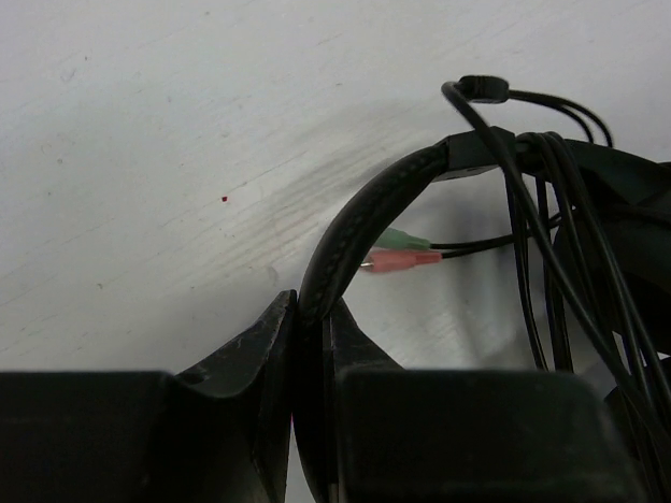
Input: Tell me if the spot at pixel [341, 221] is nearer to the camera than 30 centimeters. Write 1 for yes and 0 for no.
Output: 1
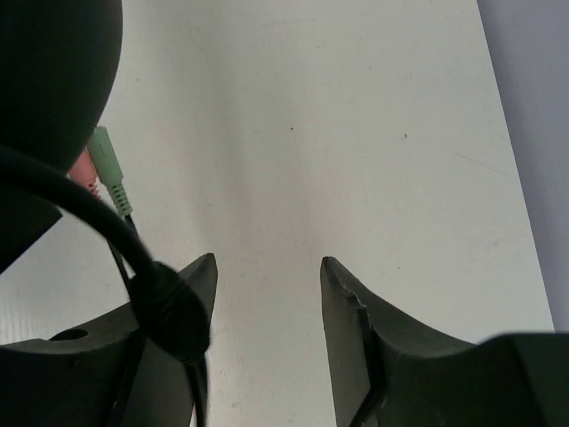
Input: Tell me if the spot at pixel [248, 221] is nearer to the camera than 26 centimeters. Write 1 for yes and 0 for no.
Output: 0
